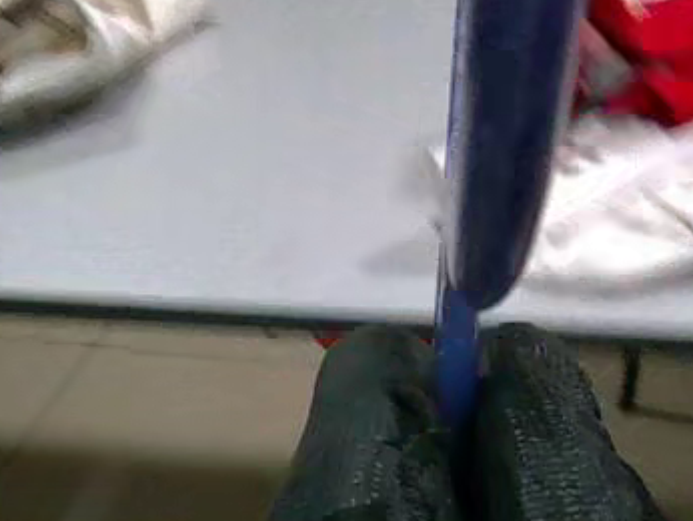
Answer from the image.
Checking: how far is the point at x=389, y=515 from my camera right now in mm? Roughly is fine. Say it as you would aloud.
sixty millimetres
Checking: how far is the point at x=661, y=67 from my camera right now in mm? Roughly is fine. Say it as you would aloud.
four hundred eighty-six millimetres
Checking: how far is the point at x=5, y=103 from my camera right now in mm? Roughly is fine. Say it as you would aloud.
five hundred seventy millimetres
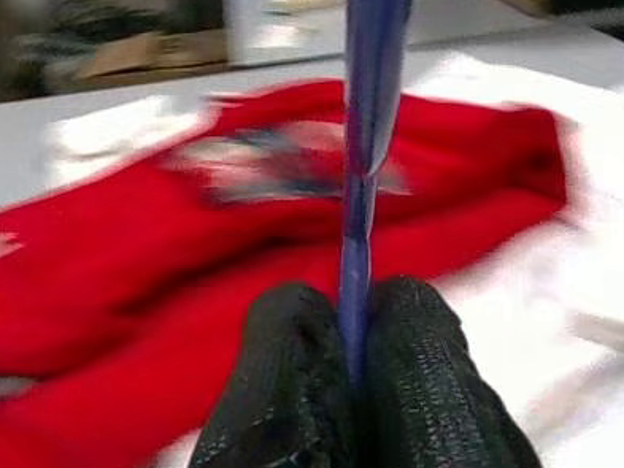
Checking: how far is the purple rod located at x=372, y=72 from my camera right now in mm? Roughly is fine. Say it as you would aloud.
seventy-one millimetres
Checking: how far is the point at x=291, y=435 from my camera right now in mm? Roughly is fine. Say it as you would aloud.
sixty millimetres
Checking: how far is the point at x=616, y=332 from my camera right now in mm? Roughly is fine. Say it as you would aloud.
two hundred sixty-eight millimetres
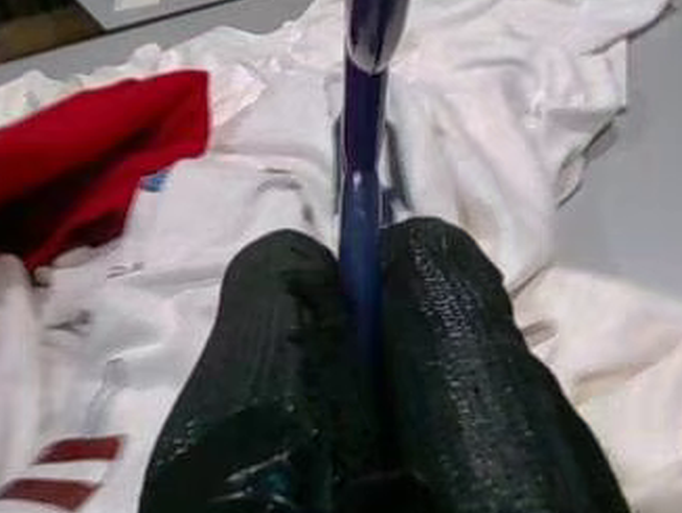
Checking: how far is the point at x=101, y=197 from my camera right now in mm? Roughly is fine. Say it as you would aloud.
three hundred seventy-eight millimetres
Checking: how far is the point at x=273, y=394 from my camera right now in mm? Roughly is fine. Say it as you would aloud.
sixty-five millimetres
Checking: how far is the heaped white shirts located at x=461, y=109 from my camera right now in mm? Roughly is fine. Say it as you would aloud.
four hundred thirty-one millimetres
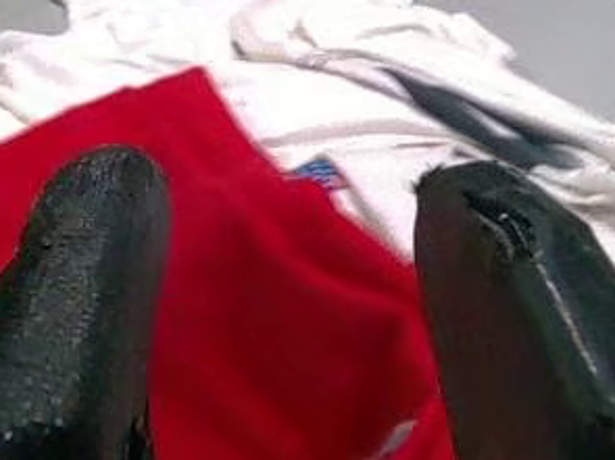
Checking: how far is the red garment located at x=253, y=252 from my camera right now in mm? Roughly is fine. Say it as you would aloud.
two hundred forty-three millimetres
Checking: how far is the point at x=76, y=348 from my camera right now in mm? Roughly is fine. Say it as you would aloud.
sixty-four millimetres
Checking: how far is the point at x=543, y=363 from my camera right now in mm? Roughly is fine. Say it as you would aloud.
seventy millimetres
